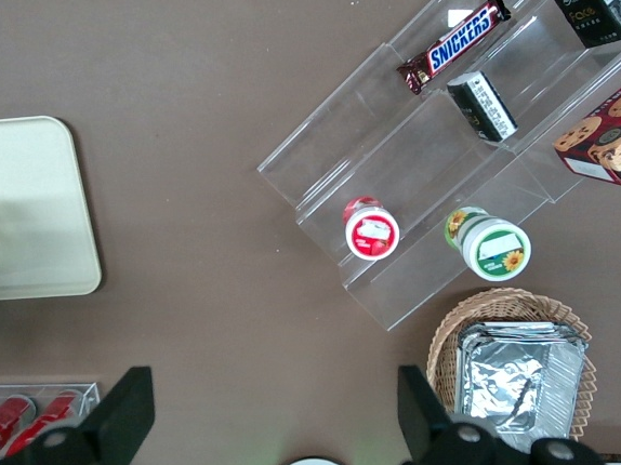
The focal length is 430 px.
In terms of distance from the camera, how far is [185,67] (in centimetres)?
54.9

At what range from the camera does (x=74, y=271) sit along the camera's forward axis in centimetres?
63.4

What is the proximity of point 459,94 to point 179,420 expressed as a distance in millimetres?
642

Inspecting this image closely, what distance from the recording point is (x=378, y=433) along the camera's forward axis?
0.72m

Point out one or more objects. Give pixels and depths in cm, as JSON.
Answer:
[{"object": "tray", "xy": [40, 203], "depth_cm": 60.7}]

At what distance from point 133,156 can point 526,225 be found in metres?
0.56

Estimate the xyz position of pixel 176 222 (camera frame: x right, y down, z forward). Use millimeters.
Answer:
(-191, -15, 611)

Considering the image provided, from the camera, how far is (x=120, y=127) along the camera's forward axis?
0.57 metres

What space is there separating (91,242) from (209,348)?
9.29 inches

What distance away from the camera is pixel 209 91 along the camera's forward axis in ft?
1.83

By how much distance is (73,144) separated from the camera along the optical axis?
57.8 cm

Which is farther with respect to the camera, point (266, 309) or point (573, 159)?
point (266, 309)

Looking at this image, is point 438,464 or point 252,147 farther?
point 252,147

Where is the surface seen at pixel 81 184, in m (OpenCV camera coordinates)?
(-0.319, -0.067, 0.596)

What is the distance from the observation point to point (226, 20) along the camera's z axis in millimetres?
532

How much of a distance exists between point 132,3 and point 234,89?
0.517 ft

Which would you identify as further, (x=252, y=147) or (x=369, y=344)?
(x=369, y=344)

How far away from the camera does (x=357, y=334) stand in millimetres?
661
